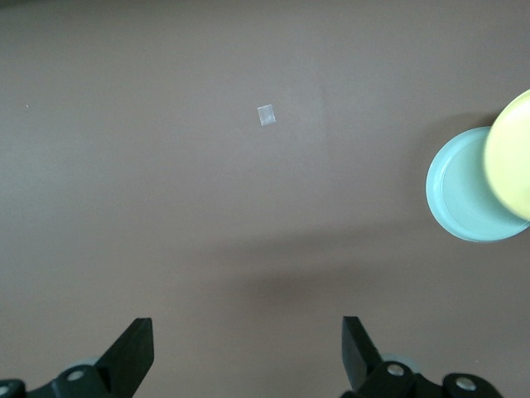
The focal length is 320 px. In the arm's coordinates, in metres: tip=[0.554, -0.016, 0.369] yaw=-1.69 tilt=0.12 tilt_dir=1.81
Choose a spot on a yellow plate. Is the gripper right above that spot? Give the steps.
Yellow plate: at (515, 153)
Spot straight below the gripper: (286, 210)
Error right in the picture ≈ 0.288 m
Error up in the picture ≈ 0.087 m
Picture right, in the arm's axes = (cos(yaw), sin(yaw)) = (cos(-1.69), sin(-1.69)) = (-0.119, -0.993)
Picture up, in the arm's axes = (-sin(yaw), cos(yaw)) = (0.993, -0.119)
Move = error right · picture right + error up · picture up = 0.288 · (-0.119, -0.993) + 0.087 · (0.993, -0.119) = (0.052, -0.296) m
New position = tip + move = (0.554, -0.016) + (0.052, -0.296) = (0.606, -0.312) m
Length of the move = √(0.052² + (-0.296)²) = 0.301 m
Lined up (within 0.02 m)? 0.301 ≥ 0.02, so no
